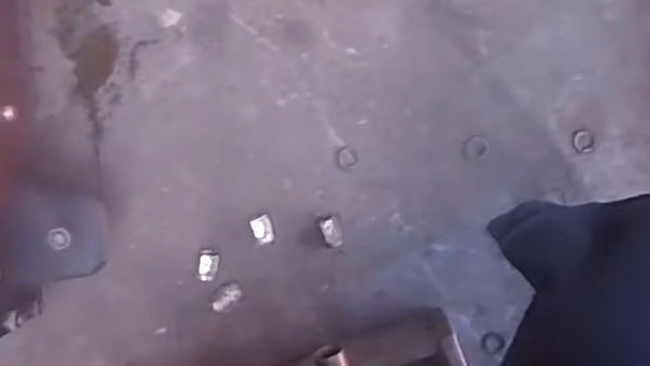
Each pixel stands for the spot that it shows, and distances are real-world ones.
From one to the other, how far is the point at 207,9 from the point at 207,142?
0.12 meters

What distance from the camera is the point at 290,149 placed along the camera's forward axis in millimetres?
636

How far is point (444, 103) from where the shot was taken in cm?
63.9

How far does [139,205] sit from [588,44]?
425mm

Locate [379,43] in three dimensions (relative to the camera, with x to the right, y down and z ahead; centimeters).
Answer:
(4.8, -12.2, 63.0)

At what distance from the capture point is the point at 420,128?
0.64 m

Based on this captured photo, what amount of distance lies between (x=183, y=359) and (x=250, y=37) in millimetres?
305

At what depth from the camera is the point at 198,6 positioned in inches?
24.71

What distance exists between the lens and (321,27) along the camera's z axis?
2.044ft

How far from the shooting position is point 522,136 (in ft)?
2.08

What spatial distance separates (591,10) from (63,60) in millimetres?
460

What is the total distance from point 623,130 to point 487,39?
0.482 feet

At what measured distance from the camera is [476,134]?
63.7cm

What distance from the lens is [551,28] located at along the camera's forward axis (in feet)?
2.04

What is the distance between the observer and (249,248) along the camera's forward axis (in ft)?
2.12

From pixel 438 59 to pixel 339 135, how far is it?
111mm

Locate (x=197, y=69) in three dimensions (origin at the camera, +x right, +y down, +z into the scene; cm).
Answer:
(-11.2, -10.0, 63.2)

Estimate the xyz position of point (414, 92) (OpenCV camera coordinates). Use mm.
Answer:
(81, -80, 638)
